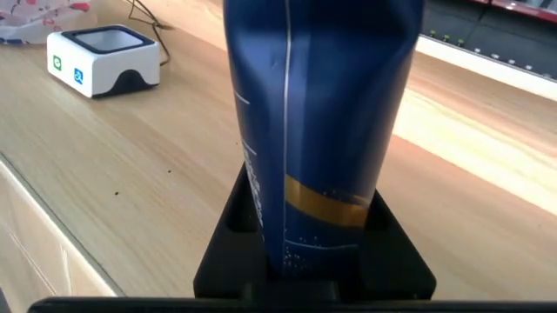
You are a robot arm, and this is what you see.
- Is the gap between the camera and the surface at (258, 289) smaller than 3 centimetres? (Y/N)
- N
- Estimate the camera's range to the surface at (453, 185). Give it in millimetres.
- 419 millimetres
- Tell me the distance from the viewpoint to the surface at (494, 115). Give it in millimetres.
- 423 millimetres
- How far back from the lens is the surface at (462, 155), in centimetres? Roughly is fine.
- 47 centimetres
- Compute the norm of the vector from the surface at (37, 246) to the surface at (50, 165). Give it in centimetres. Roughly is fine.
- 8 centimetres
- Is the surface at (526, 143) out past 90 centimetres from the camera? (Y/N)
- N
